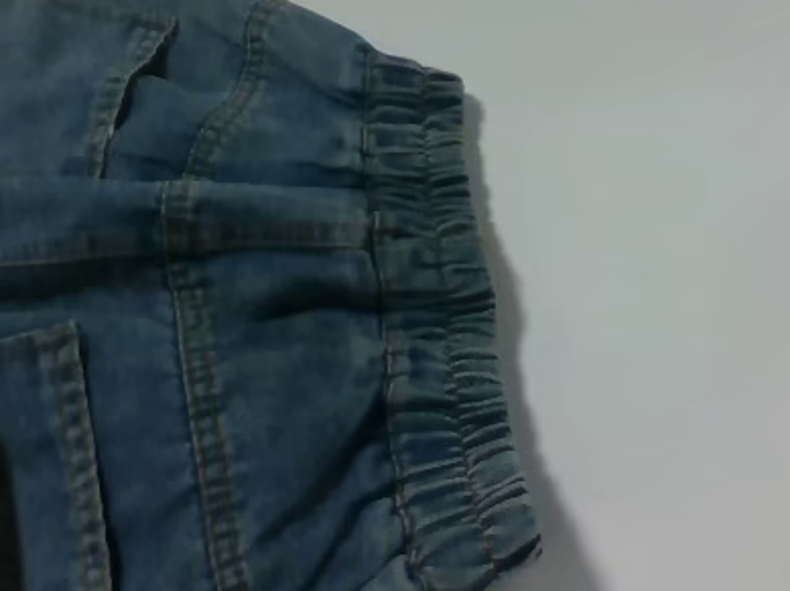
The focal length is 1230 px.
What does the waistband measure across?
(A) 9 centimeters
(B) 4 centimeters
(B)

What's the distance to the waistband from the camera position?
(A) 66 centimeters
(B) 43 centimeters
(B)

